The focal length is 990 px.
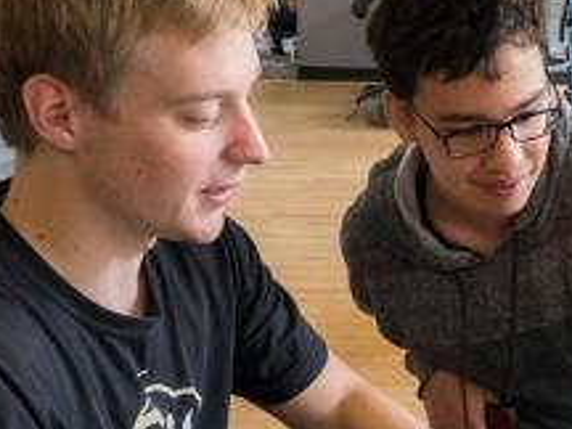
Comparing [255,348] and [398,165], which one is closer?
[255,348]

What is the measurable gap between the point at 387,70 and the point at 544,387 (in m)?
0.45

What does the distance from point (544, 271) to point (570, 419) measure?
0.69ft

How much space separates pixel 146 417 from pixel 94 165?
9.6 inches

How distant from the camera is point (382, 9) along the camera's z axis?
1188 millimetres

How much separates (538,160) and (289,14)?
585cm

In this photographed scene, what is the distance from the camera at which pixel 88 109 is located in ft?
2.66

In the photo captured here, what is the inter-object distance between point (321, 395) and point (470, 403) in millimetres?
238

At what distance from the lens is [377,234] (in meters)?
1.30

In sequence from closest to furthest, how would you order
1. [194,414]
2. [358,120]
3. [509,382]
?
[194,414] < [509,382] < [358,120]

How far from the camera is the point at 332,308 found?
9.87 ft

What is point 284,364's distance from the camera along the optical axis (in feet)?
3.56

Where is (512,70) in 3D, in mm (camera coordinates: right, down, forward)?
(257, -164, 1093)

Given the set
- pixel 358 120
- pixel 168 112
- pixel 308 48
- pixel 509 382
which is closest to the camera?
pixel 168 112

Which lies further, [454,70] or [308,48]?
[308,48]

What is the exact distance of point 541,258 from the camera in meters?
1.19

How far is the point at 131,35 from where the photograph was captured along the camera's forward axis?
0.80m

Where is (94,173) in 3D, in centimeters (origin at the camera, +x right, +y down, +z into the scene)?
(-16, -3, 84)

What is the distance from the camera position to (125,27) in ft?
2.61

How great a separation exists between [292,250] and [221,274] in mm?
2423

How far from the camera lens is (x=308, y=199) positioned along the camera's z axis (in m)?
4.01

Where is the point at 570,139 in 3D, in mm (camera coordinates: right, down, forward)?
(358, -95, 1204)
